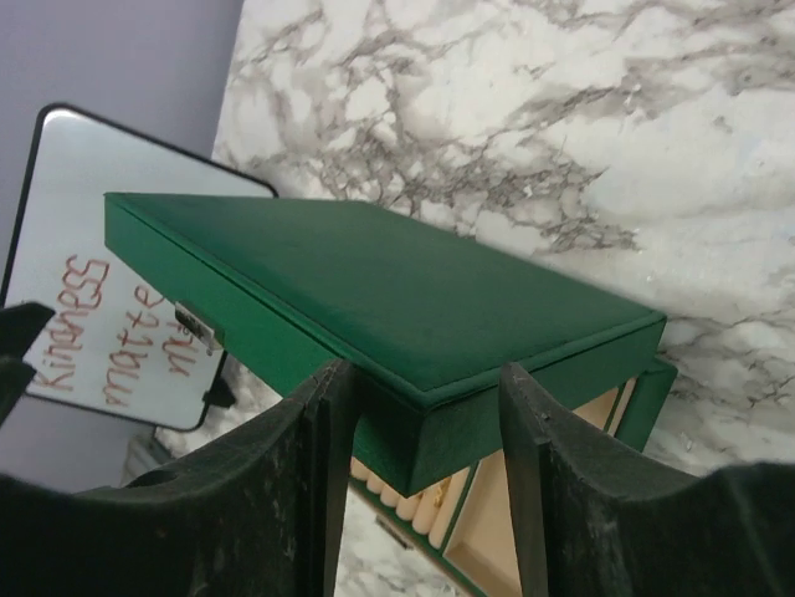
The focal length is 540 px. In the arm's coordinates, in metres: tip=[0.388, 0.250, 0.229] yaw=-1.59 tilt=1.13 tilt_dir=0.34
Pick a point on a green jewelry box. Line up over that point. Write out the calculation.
Green jewelry box: at (317, 280)
Spot straight below the gripper: (427, 370)
Offset right in the image: about -0.063 m
Offset up in the image: about 0.034 m
Image right, in the arm's axes = (cos(yaw), sin(yaw)) = (cos(-1.59), sin(-1.59)) = (-0.019, -1.000)
Image up, in the arm's axes = (-sin(yaw), cos(yaw)) = (1.000, -0.019)
Move = offset right * image right + offset up * image up = -0.063 * (-0.019, -1.000) + 0.034 * (1.000, -0.019) = (0.035, 0.062) m
Goal = tip + move = (0.388, 0.250) + (0.035, 0.062) = (0.423, 0.312) m
Length of the move = sqrt(0.035^2 + 0.062^2) = 0.071 m
Lined up already (within 0.02 m)? 0.071 >= 0.02, so no
